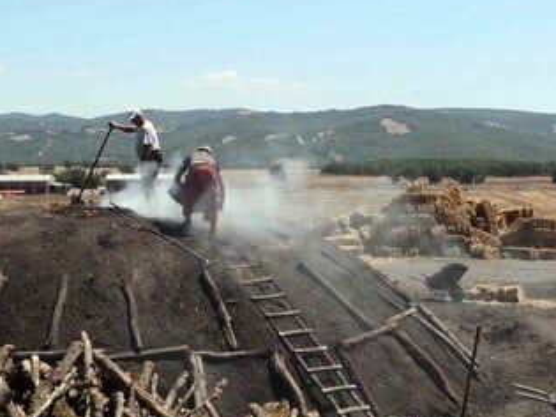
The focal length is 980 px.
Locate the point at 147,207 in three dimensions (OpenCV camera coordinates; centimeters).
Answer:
(-236, -2, 1772)

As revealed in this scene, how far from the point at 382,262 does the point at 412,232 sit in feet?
13.6

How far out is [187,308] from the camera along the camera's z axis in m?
14.0

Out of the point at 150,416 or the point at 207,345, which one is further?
the point at 207,345

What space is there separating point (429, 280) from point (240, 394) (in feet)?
51.9

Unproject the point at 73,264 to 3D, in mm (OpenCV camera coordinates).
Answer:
(-3033, 826, 14400)

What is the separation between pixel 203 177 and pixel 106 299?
308 cm

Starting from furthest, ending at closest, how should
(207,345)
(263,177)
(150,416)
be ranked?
(263,177) → (207,345) → (150,416)

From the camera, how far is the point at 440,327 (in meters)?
16.9

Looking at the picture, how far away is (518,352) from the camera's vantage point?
66.1 ft

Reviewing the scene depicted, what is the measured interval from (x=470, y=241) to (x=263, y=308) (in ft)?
95.5

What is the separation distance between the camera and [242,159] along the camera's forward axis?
100ft

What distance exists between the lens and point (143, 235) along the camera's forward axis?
15.4 m

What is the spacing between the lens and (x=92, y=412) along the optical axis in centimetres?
958

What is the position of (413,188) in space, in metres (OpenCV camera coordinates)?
(6.89, -1.03, 51.05)

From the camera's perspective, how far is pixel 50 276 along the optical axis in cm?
1418

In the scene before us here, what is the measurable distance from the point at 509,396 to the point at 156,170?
22.8 ft

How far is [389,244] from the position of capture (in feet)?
136

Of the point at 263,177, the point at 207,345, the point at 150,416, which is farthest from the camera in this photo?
the point at 263,177

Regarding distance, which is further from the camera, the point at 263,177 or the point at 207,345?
the point at 263,177

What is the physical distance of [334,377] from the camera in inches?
548

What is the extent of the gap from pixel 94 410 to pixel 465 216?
3616cm
